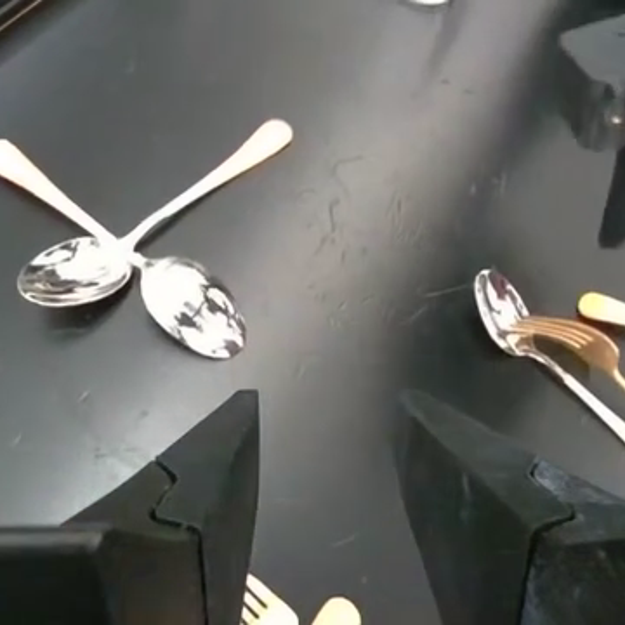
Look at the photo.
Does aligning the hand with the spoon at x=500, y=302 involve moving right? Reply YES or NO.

YES.

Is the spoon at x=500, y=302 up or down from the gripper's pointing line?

down

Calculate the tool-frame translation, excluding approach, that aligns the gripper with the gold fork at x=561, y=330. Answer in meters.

0.156 right; 0.063 down

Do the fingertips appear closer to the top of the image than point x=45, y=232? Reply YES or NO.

NO.

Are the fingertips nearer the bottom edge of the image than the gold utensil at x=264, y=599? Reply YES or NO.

NO.

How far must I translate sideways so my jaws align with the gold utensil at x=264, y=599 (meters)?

0.016 left

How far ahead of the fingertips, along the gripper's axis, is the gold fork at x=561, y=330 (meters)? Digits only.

0.210

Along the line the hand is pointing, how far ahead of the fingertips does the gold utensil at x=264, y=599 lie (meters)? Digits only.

0.102

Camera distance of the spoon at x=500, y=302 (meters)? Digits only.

0.341

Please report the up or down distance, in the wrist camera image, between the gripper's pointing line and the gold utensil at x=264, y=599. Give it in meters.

0.155 down

